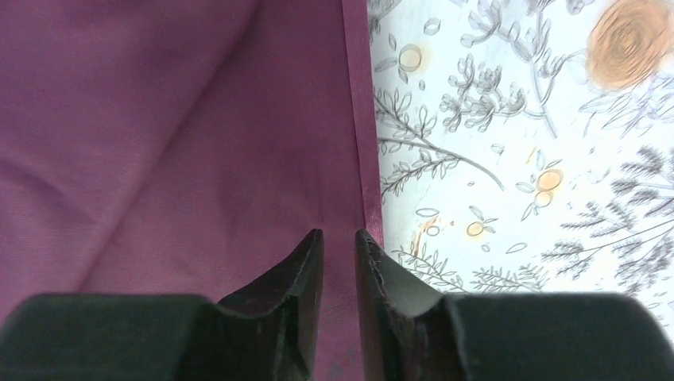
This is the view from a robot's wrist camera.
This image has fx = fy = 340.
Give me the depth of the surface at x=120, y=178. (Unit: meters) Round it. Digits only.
0.13
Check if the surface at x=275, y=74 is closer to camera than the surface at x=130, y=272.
yes
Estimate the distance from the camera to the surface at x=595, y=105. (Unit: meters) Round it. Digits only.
0.16
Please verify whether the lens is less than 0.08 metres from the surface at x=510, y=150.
no
